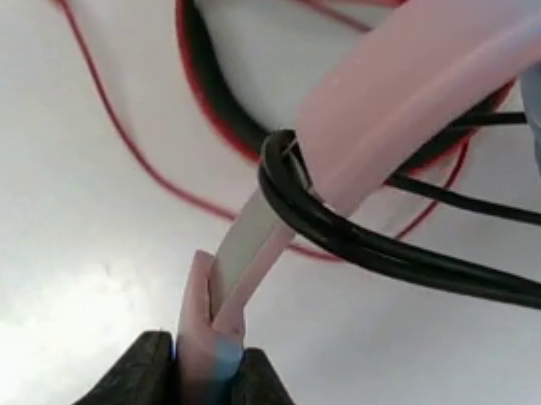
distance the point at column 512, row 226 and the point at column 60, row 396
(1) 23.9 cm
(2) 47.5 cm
1
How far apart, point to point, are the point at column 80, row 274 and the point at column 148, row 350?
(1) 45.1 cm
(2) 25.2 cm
2
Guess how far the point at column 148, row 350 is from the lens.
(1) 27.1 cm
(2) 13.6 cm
2
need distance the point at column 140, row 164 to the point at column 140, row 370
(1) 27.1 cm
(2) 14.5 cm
1
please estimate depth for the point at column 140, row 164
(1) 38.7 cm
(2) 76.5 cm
1
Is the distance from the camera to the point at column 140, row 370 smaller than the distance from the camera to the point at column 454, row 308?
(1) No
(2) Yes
2
